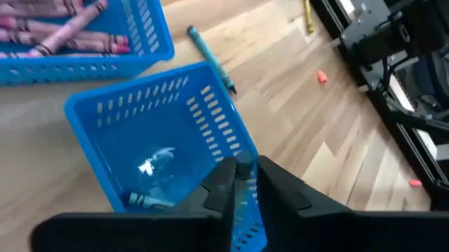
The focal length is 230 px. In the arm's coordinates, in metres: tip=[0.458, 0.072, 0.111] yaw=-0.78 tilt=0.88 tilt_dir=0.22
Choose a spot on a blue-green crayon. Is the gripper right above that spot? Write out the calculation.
Blue-green crayon: pixel (244, 166)
Going straight down, the gripper lands at: (167, 188)
Gap right in the image ≈ -0.008 m (as if seen from straight overhead; perspective puts the point's pixel right of the landing spot)
Gap up in the image ≈ -0.002 m
Image right, in the arm's axes = (cos(yaw), sin(yaw)) = (cos(-0.78), sin(-0.78)) = (0.711, -0.703)
Image up, in the arm's axes = (-sin(yaw), cos(yaw)) = (0.703, 0.711)
Move = gap right × image right + gap up × image up = -0.008 × (0.711, -0.703) + (-0.002) × (0.703, 0.711) = (-0.007, 0.004) m
Goal = tip + move = (0.458, 0.072) + (-0.007, 0.004) = (0.451, 0.076) m
Length of the move = √((-0.007)² + 0.004²) = 0.008 m
Lined up (within 0.02 m)? 0.008 < 0.02, so yes
